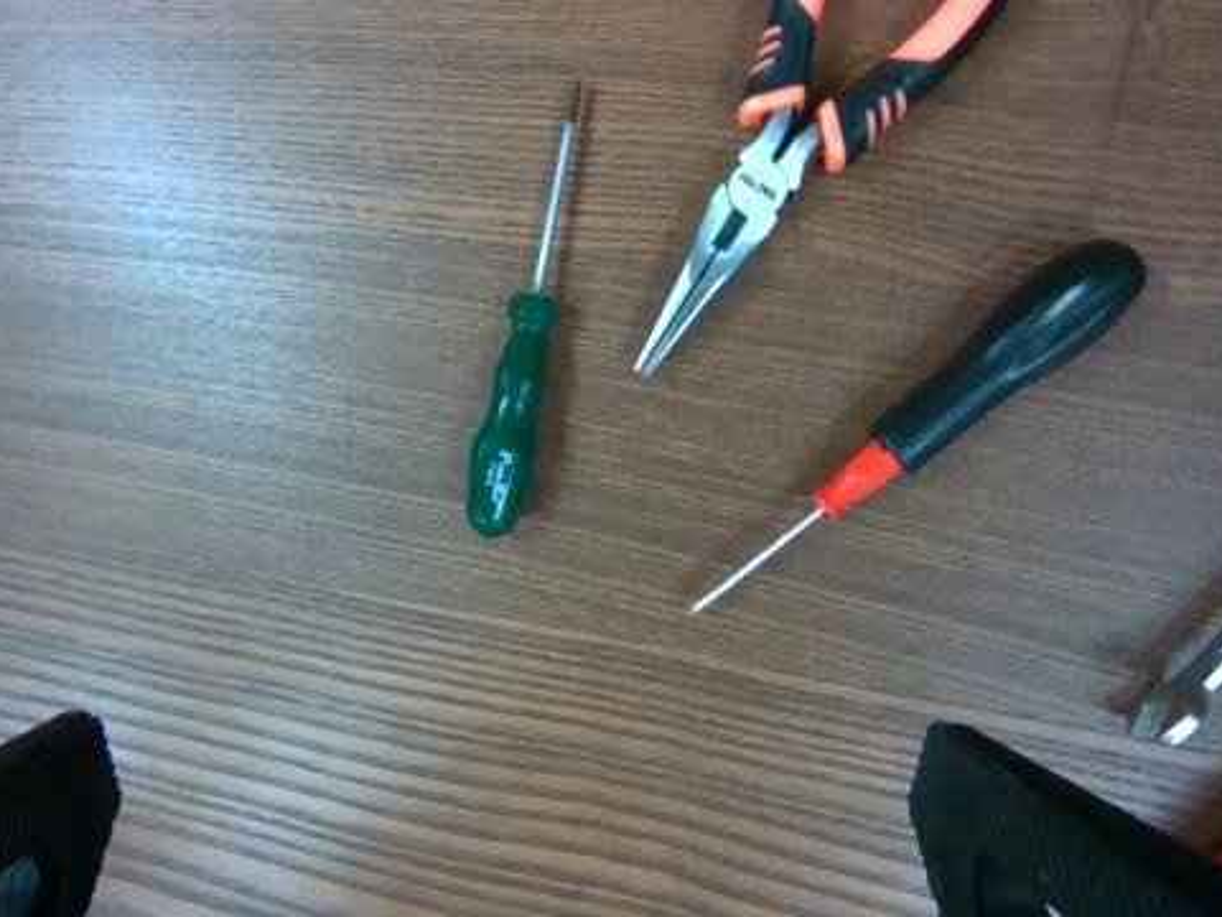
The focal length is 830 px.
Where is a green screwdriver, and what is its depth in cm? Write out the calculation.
Position in the image: (505, 449)
Opposite edges: (488, 536), (578, 81)
Apparent size = √((578 − 488)² + (536 − 81)²) = 464 px
True size ≈ 14.0 cm
Depth = focal length × true size ÷ apparent size = 830 × 14.0 ÷ 464 = 25.0 cm
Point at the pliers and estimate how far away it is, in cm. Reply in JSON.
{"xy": [843, 128], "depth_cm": 22.0}
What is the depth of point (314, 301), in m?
0.274
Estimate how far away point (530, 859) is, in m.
0.271
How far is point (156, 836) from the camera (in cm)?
30.2
